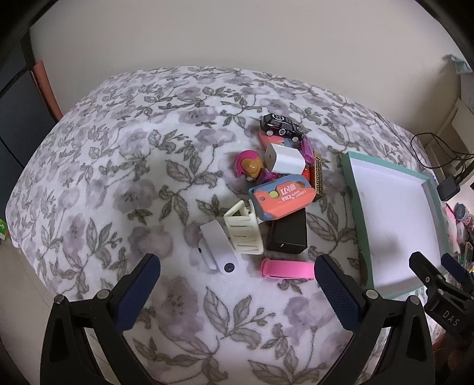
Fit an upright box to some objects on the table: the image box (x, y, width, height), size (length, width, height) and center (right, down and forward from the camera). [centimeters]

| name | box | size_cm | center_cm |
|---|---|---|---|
| white plastic device | [198, 220, 40, 55] | [5.2, 3.0, 4.3] | [-2.2, 6.2, 17.8] |
| black box | [266, 208, 42, 46] | [4.7, 4.4, 2.7] | [5.5, 4.5, 19.9] |
| pink and brown toy | [234, 150, 31, 31] | [3.3, 3.3, 3.5] | [1.5, -3.2, 24.0] |

